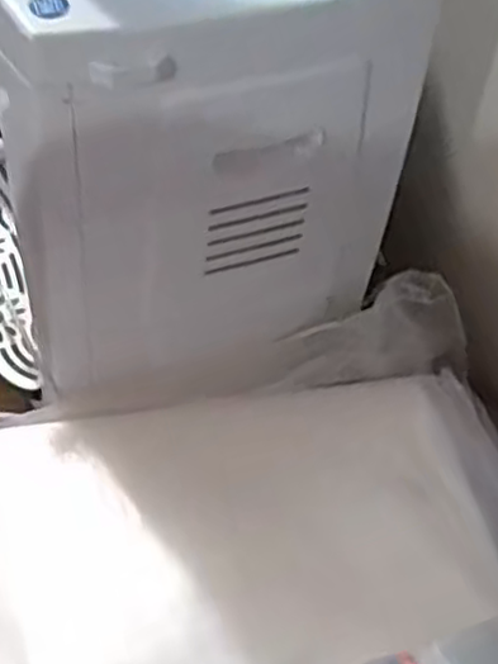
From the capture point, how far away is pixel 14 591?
577mm

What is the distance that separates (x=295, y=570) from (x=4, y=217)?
434 millimetres

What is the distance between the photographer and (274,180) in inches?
22.12

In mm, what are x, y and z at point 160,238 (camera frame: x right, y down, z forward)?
(-61, -64, 570)

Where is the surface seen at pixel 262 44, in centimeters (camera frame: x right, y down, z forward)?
(0.9, -16.9, 47.8)

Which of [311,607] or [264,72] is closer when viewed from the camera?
[264,72]

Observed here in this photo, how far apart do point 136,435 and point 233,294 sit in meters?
0.133

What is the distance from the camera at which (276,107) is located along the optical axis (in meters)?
0.517

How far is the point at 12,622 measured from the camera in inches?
22.34

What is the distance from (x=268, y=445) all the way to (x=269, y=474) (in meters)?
0.024

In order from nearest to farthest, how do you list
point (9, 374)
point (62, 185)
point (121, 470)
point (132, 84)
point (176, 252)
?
point (132, 84) < point (62, 185) < point (176, 252) < point (121, 470) < point (9, 374)

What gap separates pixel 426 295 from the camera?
2.286 feet

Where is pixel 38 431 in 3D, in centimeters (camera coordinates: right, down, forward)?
(-16.4, 7.6, 66.1)

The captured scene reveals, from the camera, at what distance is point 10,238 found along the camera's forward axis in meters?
0.817

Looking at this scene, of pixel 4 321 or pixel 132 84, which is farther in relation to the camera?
pixel 4 321

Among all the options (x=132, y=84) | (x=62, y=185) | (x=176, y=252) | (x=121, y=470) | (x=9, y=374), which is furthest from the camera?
(x=9, y=374)

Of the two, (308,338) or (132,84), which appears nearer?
(132,84)

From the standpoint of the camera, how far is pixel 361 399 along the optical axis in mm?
710

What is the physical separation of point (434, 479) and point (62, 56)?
0.428 meters

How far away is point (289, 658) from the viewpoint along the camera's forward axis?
0.580 m

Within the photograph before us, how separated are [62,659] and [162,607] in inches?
2.80

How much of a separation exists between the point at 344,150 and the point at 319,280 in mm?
130

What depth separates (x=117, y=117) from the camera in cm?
47.5
